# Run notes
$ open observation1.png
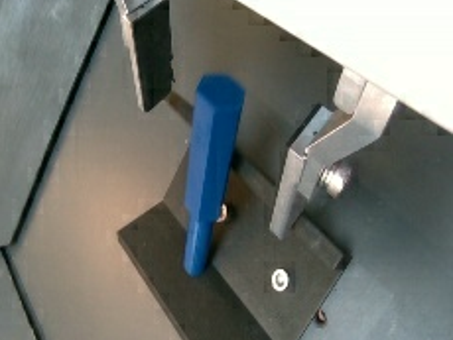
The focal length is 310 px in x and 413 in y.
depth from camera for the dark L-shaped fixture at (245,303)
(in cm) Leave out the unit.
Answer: 19.4
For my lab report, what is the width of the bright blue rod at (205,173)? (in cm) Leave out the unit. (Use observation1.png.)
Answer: 1.9
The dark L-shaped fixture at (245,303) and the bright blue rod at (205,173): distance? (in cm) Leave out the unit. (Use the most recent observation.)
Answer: 7.9
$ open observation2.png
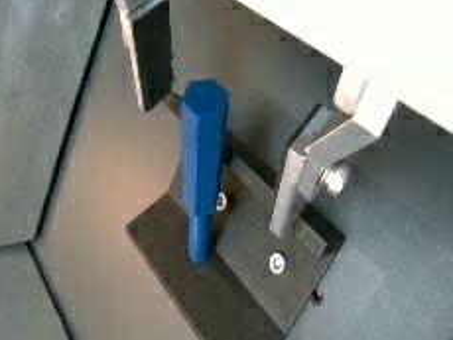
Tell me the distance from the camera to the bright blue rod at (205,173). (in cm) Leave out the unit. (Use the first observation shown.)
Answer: 14.5
